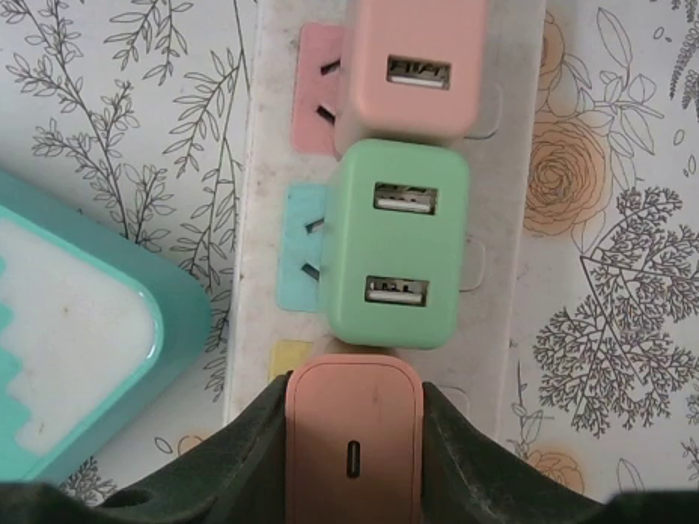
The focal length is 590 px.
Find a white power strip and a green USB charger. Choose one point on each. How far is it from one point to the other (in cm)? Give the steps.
White power strip: pixel (469, 365), depth ≈ 16.5 cm
Green USB charger: pixel (395, 225), depth ≈ 11.4 cm
Gap in the image plane ≈ 3.9 cm
Depth gap = 16.5 − 11.4 = 5.1 cm
Total distance = √(gap in the image plane² + depth gap²) = √(3.9² + 5.1²) = 6.4 cm
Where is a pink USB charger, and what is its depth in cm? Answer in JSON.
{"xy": [412, 63], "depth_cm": 11.4}
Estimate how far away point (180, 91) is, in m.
0.181
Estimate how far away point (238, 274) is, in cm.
15.7
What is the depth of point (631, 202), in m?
0.198
